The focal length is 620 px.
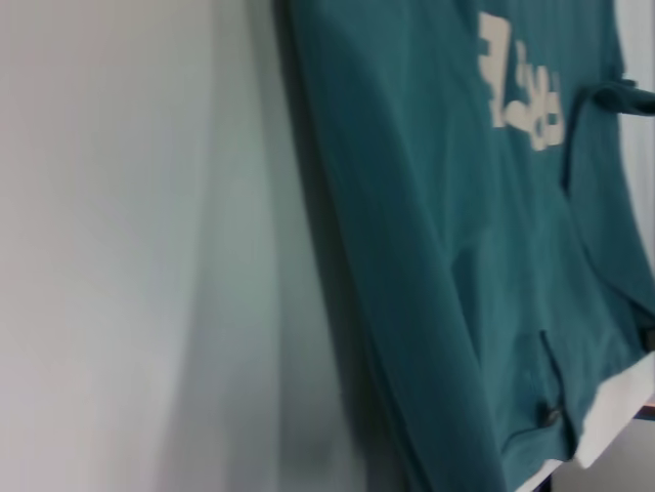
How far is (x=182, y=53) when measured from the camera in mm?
177

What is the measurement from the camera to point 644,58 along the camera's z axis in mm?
716

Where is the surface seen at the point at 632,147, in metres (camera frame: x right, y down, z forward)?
(0.327, -0.108, 0.661)

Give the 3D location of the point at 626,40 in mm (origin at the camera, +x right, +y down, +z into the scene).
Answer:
(301, -207, 620)

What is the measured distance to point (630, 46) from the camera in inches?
25.34

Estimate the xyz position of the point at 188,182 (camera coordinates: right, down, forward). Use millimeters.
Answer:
(-38, -19, 180)

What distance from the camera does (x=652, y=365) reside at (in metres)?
0.740

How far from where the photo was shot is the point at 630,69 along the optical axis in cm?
64.3

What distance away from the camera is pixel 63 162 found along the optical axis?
0.487 feet

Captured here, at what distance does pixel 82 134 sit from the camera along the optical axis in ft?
0.499

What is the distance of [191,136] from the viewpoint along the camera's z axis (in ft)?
0.591

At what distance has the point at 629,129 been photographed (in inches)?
25.35
